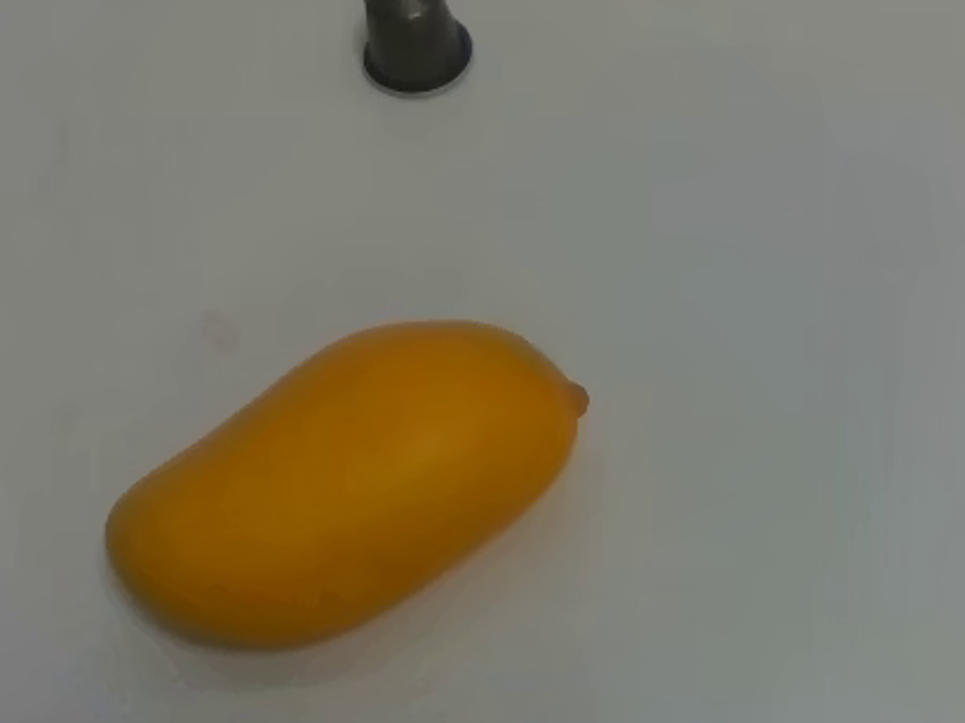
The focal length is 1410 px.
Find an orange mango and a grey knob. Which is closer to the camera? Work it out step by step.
Orange mango: at (343, 484), depth ≈ 33.9 cm
Grey knob: at (416, 26), depth ≈ 44.2 cm
Comparison: 33.9 < 44.2
Answer: orange mango
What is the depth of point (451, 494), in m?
0.35
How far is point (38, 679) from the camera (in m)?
0.37
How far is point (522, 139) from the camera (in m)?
0.45
